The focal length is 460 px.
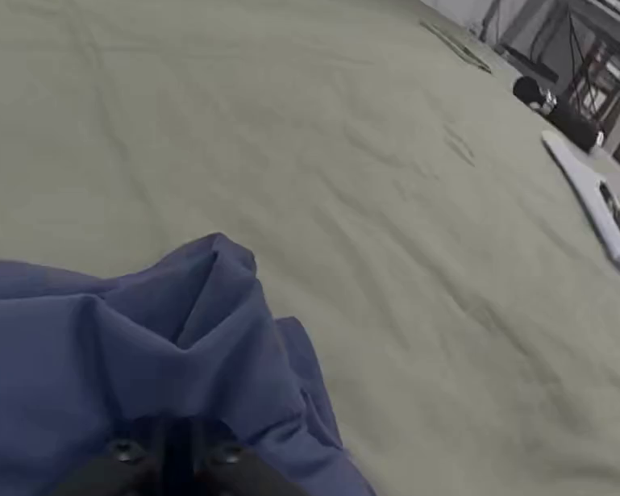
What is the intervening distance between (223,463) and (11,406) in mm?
56

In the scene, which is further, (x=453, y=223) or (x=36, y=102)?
(x=453, y=223)

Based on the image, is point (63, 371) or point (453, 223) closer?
point (63, 371)

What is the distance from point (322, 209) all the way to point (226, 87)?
0.11 m

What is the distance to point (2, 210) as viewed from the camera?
0.465 feet

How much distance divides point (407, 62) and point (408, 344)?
1.344ft

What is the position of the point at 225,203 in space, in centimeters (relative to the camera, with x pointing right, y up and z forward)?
(-3.7, 2.0, 20.1)

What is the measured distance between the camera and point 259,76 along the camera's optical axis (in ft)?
1.01

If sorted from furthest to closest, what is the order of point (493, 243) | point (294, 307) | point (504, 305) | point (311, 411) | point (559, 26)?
point (559, 26) > point (493, 243) > point (504, 305) > point (294, 307) > point (311, 411)

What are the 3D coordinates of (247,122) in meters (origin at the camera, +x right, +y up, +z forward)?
(-0.035, 0.072, 0.256)

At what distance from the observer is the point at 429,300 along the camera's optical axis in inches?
8.79

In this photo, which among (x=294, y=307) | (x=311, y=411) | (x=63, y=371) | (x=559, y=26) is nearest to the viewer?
(x=63, y=371)

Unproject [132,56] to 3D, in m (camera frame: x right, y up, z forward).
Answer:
(-0.107, 0.122, 0.257)

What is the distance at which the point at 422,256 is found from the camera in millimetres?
246

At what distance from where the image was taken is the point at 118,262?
0.15m

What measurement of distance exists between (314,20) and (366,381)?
0.42m

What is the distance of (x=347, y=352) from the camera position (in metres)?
0.18

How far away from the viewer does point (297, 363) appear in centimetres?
15.4

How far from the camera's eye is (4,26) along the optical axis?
22.6cm

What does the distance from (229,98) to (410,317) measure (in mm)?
165

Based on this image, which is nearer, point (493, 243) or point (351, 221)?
point (351, 221)

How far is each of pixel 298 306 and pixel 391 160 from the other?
15.7cm

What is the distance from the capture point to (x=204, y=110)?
24.6 centimetres
